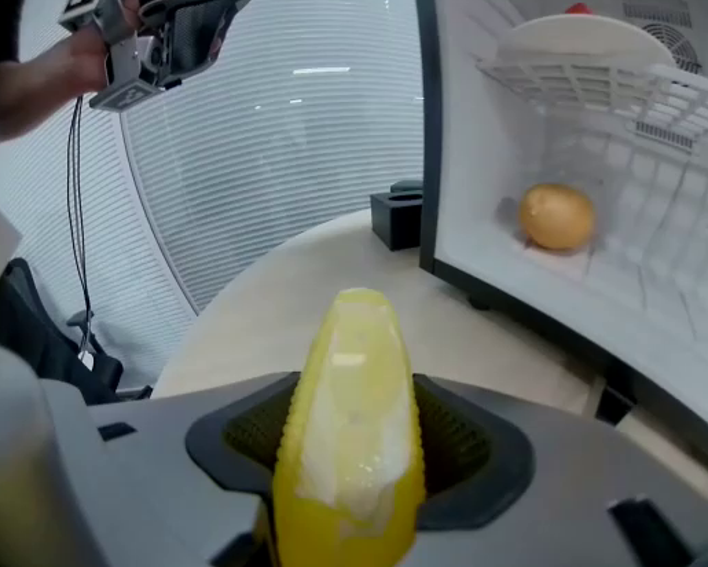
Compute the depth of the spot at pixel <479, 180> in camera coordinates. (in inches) 6.8
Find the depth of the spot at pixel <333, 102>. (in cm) 53.0
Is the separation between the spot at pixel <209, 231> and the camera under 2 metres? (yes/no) Yes
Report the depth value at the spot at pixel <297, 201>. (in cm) 68.1
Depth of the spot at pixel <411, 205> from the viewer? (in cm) 29.7
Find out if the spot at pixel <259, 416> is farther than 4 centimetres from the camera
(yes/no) Yes
